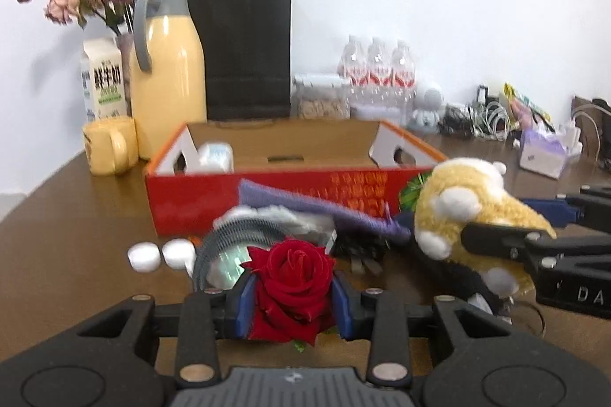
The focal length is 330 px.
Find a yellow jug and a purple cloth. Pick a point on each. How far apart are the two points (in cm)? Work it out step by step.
Yellow jug: pixel (165, 78), depth ≈ 48.8 cm
Purple cloth: pixel (297, 206), depth ≈ 25.8 cm
Difference across the image ≈ 29.4 cm
Depth difference = 48.8 − 25.8 = 23.0 cm
Distance = √(difference across the image² + depth difference²) = √(29.4² + 23.0²) = 37.3 cm
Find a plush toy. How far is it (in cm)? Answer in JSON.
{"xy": [460, 206], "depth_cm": 17.1}
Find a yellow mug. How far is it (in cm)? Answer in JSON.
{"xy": [110, 146], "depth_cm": 46.4}
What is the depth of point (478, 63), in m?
0.791
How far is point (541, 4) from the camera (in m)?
0.714
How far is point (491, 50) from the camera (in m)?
0.774
